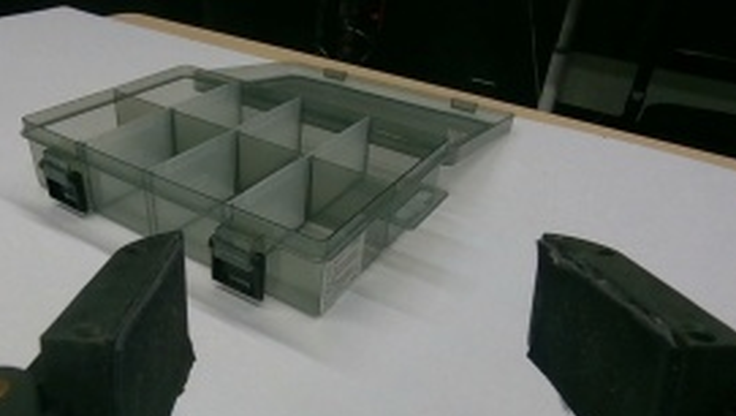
Question: Please tell me the depth of pixel <566, 409> as seen from the camera. I need it in mm. A rough figure will do.
Answer: approx. 231 millimeters

Question: Tell me the distance between the camera and pixel <205, 316>. I need it in mm. A rough figure will do.
Answer: approx. 248 millimeters

Question: Estimate how far pixel <566, 409> lies from pixel <427, 227> in the physical scene. I need it in mm. A rough figure will do.
Answer: approx. 130 millimeters

